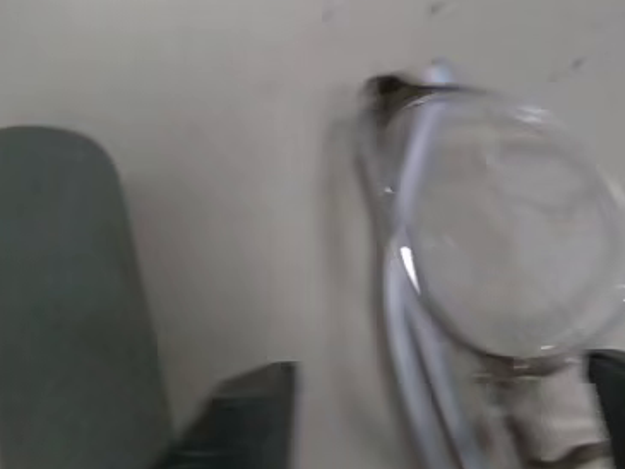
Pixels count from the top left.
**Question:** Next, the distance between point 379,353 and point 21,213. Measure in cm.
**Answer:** 6.7 centimeters

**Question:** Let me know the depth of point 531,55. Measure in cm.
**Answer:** 13.5 centimeters

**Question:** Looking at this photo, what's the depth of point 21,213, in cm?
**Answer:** 11.7 centimeters

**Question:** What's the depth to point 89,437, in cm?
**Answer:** 10.9 centimeters

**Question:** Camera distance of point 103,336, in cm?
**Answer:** 11.6 centimeters

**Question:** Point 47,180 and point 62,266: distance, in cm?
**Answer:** 1.5 centimeters

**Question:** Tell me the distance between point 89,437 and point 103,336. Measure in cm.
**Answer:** 1.7 centimeters

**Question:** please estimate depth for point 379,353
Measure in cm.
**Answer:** 12.9 centimeters

